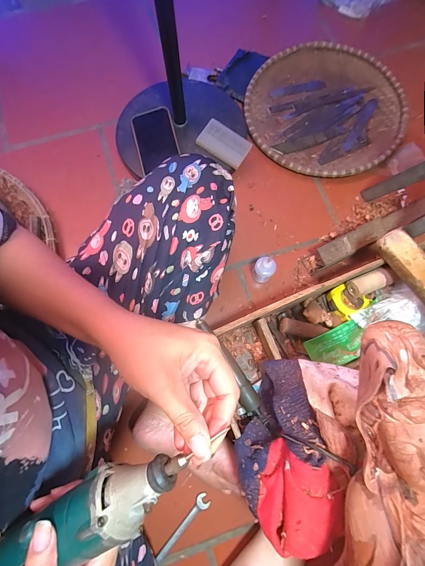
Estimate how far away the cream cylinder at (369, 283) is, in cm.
42.8
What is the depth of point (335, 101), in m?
0.577
